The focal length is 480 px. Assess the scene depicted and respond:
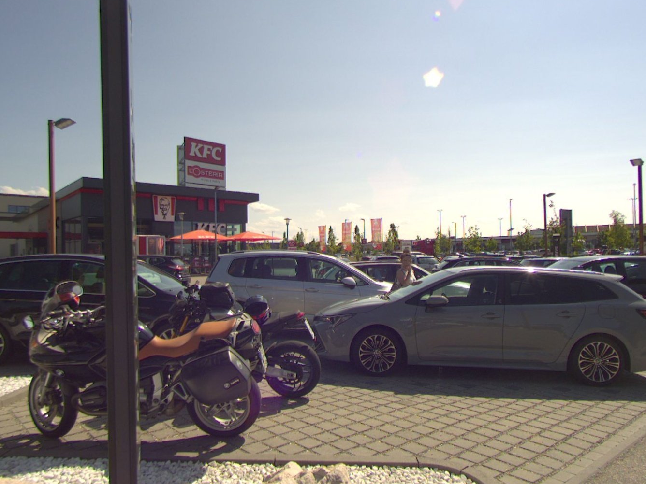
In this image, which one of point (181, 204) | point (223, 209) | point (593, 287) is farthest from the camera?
point (223, 209)

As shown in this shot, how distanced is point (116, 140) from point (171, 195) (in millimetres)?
37559

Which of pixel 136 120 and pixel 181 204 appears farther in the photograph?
pixel 181 204

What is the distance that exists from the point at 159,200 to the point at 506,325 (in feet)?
114

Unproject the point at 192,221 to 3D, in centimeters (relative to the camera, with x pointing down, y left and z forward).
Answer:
(-163, 1082, 3921)

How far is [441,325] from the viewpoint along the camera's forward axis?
20.3 ft

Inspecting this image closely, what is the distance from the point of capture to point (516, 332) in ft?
20.1

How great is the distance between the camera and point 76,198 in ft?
111

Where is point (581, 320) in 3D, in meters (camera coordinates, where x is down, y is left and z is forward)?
(0.94, -3.19, 6.11)

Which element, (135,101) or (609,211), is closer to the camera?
(135,101)

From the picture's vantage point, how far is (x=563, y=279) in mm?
6410

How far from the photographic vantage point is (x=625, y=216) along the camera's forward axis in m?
67.3

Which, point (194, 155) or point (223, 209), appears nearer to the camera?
point (223, 209)

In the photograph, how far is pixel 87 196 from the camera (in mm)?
33434

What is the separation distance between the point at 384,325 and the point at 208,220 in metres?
35.5

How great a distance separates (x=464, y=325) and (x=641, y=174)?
22829mm

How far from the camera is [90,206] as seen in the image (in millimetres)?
33565

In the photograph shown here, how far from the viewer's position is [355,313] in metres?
6.40

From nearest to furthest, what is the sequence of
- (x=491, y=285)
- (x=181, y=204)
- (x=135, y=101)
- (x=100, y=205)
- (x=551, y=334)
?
(x=135, y=101) → (x=551, y=334) → (x=491, y=285) → (x=100, y=205) → (x=181, y=204)

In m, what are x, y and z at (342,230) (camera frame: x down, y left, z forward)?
(-1.66, -2.81, 71.45)

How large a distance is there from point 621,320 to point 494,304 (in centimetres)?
149

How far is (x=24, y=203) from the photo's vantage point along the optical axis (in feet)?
206

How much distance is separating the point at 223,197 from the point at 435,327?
35.4 m
